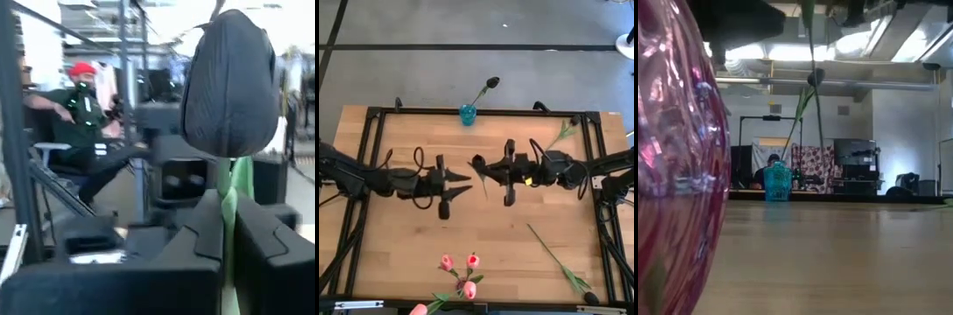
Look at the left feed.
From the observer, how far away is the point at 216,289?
35 mm

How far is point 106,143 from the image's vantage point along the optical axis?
219.3 centimetres

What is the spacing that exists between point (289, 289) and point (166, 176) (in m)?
0.179

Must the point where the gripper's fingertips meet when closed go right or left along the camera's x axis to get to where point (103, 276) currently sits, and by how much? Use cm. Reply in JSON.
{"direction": "left", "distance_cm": 2.9}

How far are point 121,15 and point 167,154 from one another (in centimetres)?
197.5

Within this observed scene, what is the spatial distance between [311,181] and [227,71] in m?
4.072

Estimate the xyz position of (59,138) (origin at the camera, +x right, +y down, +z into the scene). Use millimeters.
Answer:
(-730, -143, 2245)

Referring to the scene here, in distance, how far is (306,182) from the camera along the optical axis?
3.548 m

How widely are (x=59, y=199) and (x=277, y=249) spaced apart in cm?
58.3

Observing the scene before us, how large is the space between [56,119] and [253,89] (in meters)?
2.336

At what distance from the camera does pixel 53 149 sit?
87.44 inches

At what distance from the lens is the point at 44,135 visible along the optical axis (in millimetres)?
2276

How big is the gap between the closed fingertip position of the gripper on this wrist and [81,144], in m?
2.197

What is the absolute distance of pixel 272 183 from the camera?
2.519 meters

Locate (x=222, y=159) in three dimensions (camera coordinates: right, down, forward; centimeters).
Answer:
(2.1, 0.1, 8.9)

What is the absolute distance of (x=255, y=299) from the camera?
0.218 feet

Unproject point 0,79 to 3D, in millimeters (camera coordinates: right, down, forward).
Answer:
(-280, -141, 542)

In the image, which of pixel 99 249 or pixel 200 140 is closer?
pixel 200 140

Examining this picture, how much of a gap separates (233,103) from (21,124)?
1.822ft

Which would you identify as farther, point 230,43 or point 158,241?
point 158,241

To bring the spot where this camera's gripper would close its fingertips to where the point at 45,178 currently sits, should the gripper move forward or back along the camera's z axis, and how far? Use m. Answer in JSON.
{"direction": "forward", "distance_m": 0.480}

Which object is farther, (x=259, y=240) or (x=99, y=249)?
(x=99, y=249)

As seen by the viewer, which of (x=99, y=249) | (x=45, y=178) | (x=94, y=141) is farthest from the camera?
(x=94, y=141)

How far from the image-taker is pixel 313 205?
2838 mm

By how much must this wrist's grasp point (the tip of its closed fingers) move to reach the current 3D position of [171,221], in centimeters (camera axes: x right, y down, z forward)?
(-1.1, 3.1, 11.1)

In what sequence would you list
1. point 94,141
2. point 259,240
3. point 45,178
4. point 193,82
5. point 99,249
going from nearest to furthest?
point 259,240 → point 193,82 → point 99,249 → point 45,178 → point 94,141

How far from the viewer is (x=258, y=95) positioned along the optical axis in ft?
0.265
